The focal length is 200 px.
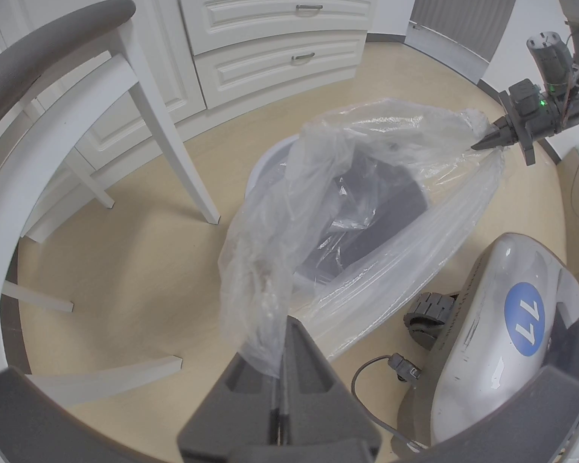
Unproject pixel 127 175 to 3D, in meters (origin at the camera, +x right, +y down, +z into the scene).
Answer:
(-0.536, -0.181, 0.506)

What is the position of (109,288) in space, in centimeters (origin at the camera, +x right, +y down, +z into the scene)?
(-44.4, 15.1, 36.2)

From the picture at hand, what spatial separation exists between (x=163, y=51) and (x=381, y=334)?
824 millimetres

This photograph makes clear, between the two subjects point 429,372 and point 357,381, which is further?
point 357,381

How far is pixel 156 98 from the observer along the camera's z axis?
17.2 cm

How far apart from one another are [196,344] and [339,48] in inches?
43.41

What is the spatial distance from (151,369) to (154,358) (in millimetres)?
131

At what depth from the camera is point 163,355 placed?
0.321 metres

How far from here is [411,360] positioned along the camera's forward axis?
33.1cm

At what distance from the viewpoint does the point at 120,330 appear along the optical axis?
32.7 cm

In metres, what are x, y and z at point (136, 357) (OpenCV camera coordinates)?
(-0.328, 0.284, 0.310)

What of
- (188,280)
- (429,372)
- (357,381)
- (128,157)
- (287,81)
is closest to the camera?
(429,372)

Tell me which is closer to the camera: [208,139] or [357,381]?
[357,381]

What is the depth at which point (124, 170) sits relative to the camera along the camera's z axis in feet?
1.590

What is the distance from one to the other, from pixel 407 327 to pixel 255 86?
806 millimetres

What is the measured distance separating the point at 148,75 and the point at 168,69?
1.163 ft

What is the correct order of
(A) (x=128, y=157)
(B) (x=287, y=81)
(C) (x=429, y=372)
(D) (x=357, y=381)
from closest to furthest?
(C) (x=429, y=372) → (D) (x=357, y=381) → (A) (x=128, y=157) → (B) (x=287, y=81)

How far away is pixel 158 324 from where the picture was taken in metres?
0.347

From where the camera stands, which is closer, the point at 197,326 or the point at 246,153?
the point at 197,326

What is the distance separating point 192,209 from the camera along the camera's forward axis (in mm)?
464

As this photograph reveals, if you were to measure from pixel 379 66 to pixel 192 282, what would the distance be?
1535mm

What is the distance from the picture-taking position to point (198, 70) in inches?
15.82

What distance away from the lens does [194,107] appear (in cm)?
48.8
